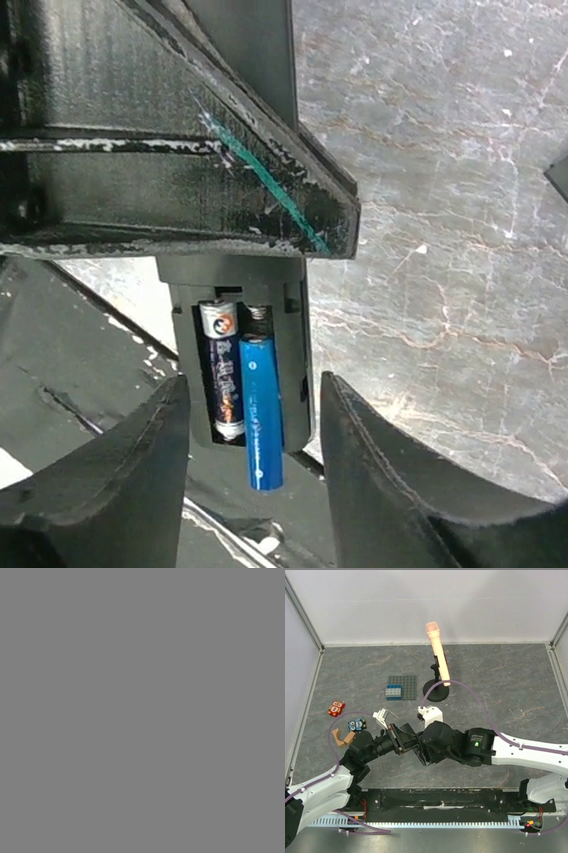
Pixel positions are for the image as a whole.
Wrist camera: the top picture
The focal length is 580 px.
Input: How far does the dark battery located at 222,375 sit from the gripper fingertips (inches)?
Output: 0.5 inches
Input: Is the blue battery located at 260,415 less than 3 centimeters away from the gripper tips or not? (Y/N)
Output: Y
